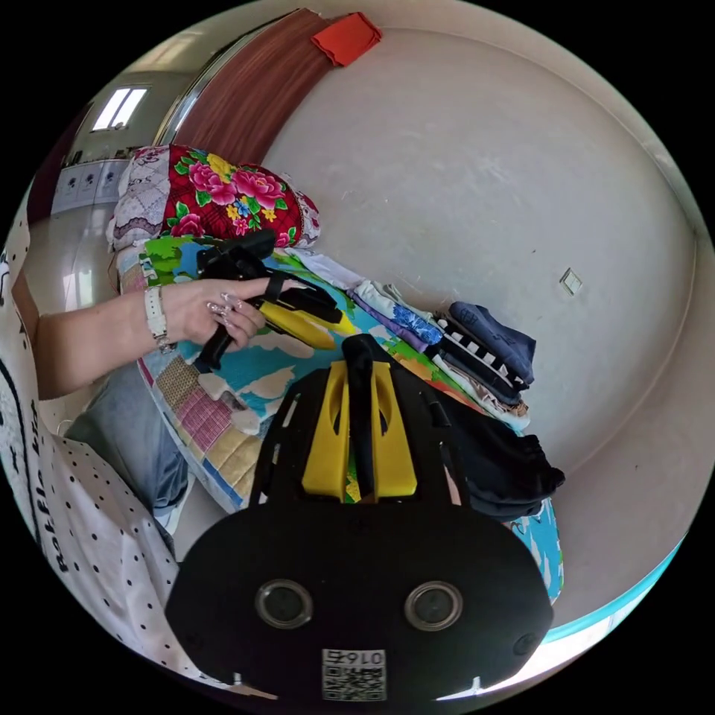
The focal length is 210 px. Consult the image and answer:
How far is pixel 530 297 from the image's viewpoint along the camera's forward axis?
103.9cm

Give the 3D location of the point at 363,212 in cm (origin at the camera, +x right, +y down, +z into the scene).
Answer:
(1.7, -106.8, 126.8)

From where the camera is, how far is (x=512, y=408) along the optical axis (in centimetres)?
85.7

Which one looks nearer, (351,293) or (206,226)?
(206,226)

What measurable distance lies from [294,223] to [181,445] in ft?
4.311

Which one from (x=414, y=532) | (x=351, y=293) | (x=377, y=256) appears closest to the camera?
(x=414, y=532)

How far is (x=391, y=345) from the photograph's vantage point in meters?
0.867

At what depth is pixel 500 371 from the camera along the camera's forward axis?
32.37 inches

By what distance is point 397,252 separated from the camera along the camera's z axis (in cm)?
129.0

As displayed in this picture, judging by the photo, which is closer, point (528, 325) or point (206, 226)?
point (206, 226)

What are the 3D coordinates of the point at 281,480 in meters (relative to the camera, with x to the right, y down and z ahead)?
(-0.026, 0.038, 0.059)

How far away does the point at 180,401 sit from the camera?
0.292 meters

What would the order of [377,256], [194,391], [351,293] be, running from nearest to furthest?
[194,391]
[351,293]
[377,256]

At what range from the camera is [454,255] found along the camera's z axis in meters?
1.159

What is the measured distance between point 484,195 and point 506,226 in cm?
24.2

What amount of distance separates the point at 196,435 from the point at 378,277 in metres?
1.379

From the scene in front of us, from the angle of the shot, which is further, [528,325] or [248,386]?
[528,325]

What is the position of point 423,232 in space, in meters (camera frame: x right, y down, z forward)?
(0.410, -0.850, 1.181)

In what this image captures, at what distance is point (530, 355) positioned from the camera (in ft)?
2.948

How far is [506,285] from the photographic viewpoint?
108.7cm

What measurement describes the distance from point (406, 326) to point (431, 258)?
0.636 metres

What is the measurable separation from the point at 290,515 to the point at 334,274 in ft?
4.344

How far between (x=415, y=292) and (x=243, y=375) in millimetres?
1253
